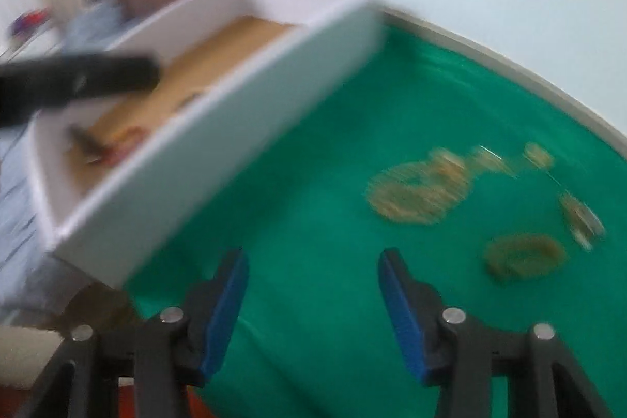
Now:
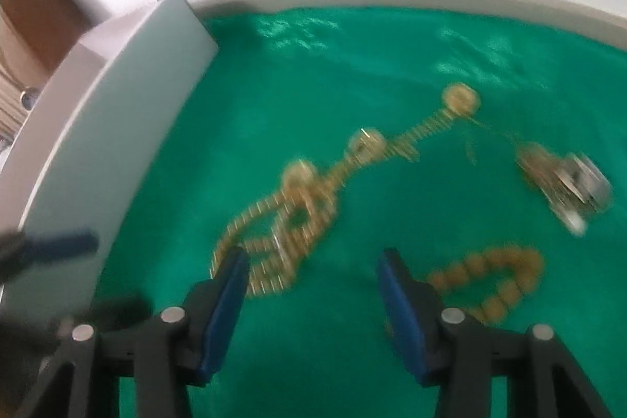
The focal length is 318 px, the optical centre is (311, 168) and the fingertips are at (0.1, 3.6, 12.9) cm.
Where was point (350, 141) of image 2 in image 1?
[472, 150]
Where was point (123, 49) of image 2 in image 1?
[323, 18]
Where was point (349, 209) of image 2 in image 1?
[473, 189]
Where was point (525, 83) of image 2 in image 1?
[572, 158]
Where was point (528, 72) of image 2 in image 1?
[575, 154]
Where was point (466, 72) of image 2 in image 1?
[543, 139]
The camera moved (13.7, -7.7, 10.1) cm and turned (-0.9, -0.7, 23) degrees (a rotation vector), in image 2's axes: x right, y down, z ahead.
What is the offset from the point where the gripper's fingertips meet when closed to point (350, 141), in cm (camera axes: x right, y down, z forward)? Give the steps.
In image 1: (472, 150)
Lens distortion: too large to triangulate
Estimated depth ≈ 21.5 cm
Right of the camera = (x - centre x) × depth / focal length = (350 - 311) × 21.5 / 318 = 2.6 cm
Down from the camera = (y - centre y) × depth / focal length = (141 - 168) × 21.5 / 318 = -1.8 cm
From the fingertips = (right, down, depth) - fingertips = (2.6, -1.8, 21.5) - (0.1, 3.6, 12.9) = (2.5, -5.4, 8.6) cm
Between the fingers? no
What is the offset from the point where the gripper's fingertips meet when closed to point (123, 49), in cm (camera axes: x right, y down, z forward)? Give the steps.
In image 1: (323, 18)
Lens distortion: too large to triangulate
Estimated depth ≈ 24.2 cm
Right of the camera ≈ -17.5 cm
Down from the camera ≈ -11.1 cm
From the fingertips = (right, down, depth) - fingertips = (-17.5, -11.1, 24.2) - (0.1, 3.6, 12.9) = (-17.6, -14.7, 11.3) cm
Between the fingers? no
